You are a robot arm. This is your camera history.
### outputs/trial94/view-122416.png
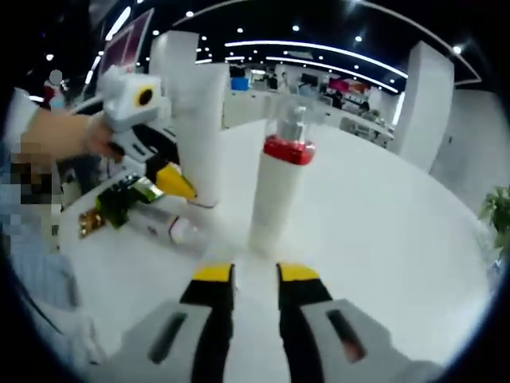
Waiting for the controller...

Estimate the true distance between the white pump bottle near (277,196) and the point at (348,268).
Approximately 0.15 metres.
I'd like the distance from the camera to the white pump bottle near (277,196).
Approximately 0.14 metres.
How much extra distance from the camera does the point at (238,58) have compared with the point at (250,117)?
Approximately 1.66 metres.
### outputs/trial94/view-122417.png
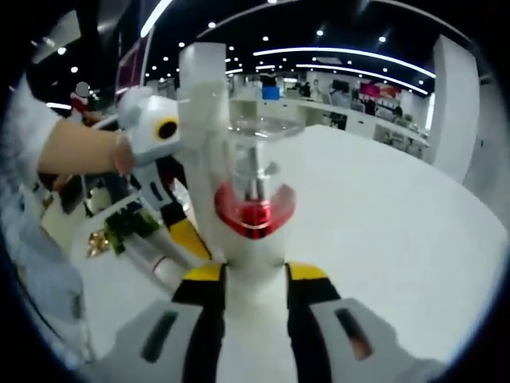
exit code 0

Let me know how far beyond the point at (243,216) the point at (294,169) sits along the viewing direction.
Approximately 0.32 metres.
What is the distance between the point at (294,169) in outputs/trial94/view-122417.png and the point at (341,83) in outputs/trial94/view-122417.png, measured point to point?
Approximately 4.89 metres.
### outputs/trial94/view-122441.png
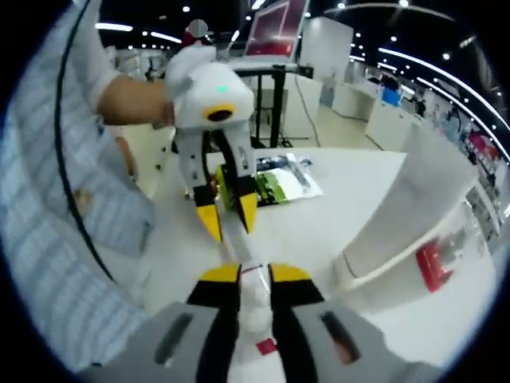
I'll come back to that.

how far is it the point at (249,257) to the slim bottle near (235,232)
Approximately 0.04 metres.
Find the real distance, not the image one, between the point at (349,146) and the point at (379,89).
Approximately 1.36 metres.
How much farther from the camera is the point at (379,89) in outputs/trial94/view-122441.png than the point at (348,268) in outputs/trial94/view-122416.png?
1.66 metres.
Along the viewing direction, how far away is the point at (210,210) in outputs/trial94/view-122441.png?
Approximately 0.17 metres.
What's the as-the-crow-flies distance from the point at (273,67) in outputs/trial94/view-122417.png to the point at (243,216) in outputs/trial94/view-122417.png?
Approximately 5.76 metres.
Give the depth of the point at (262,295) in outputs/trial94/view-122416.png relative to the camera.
Approximately 0.15 metres.
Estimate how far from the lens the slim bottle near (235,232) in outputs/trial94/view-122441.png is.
Approximately 0.21 metres.
